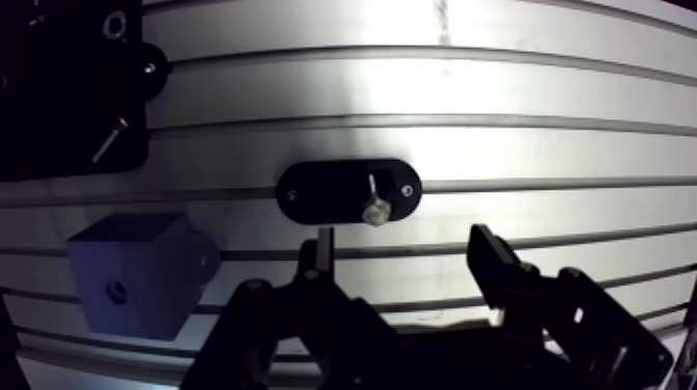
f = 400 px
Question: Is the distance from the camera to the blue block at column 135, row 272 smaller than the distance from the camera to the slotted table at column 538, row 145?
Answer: Yes.

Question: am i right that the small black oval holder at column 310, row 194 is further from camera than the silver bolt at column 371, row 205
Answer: Yes.

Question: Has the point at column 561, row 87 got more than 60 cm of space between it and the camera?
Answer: No.

